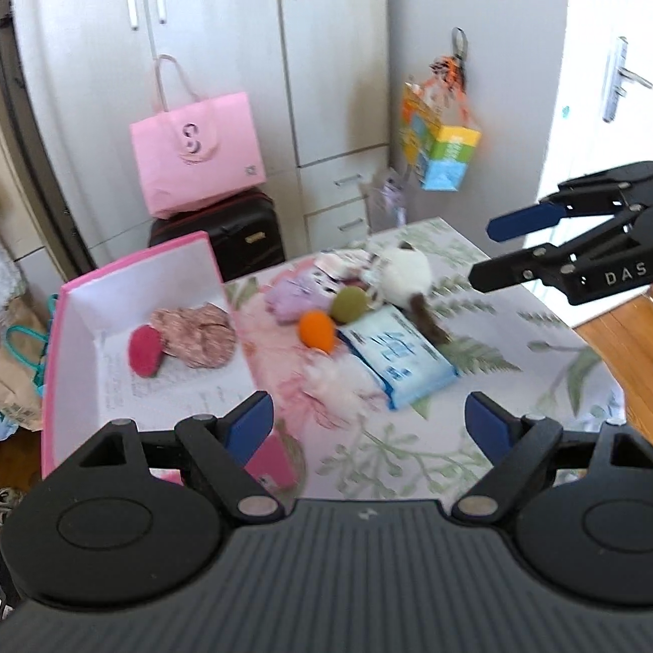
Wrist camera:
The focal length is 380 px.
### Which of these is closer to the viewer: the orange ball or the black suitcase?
the orange ball

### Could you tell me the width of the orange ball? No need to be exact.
4 centimeters

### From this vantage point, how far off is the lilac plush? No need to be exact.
44 centimeters

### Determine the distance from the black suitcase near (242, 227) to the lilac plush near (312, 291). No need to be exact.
55 centimeters

